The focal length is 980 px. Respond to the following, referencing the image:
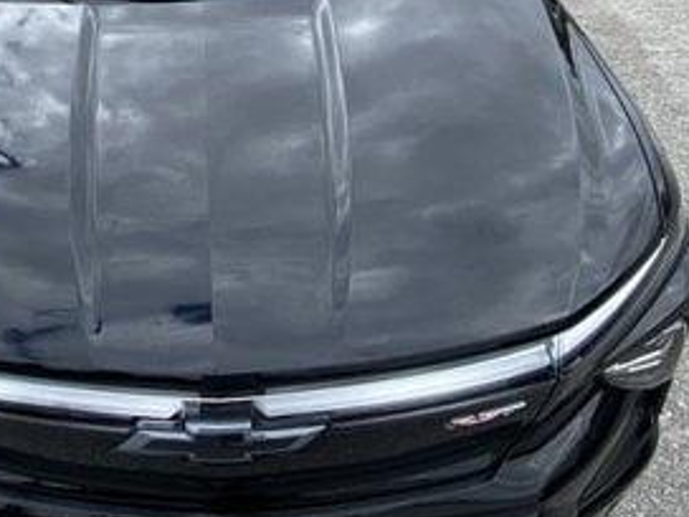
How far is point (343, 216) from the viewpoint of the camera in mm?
1870

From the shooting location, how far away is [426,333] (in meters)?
1.74

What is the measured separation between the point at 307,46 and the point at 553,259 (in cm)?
78

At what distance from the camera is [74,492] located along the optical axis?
173 cm

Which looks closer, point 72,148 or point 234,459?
point 234,459

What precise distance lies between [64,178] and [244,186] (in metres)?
0.37

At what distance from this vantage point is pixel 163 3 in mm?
2417

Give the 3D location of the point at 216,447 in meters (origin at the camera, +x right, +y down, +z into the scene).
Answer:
(-0.21, 0.31, 1.65)

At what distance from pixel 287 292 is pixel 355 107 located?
0.54m

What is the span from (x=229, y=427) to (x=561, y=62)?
1221 millimetres

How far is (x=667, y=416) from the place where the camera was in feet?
9.55

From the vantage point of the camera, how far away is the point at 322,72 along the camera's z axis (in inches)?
86.3

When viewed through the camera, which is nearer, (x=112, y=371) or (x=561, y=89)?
(x=112, y=371)

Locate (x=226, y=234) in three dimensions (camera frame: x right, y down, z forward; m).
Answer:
(-0.22, -0.04, 1.82)

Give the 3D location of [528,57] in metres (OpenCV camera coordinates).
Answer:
(0.42, -0.47, 2.34)

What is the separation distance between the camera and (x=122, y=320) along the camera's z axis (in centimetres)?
169

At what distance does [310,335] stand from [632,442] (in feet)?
2.37

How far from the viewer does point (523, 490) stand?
73.0 inches

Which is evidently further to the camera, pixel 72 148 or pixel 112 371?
pixel 72 148

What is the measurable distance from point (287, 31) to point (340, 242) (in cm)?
72

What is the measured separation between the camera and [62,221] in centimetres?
183
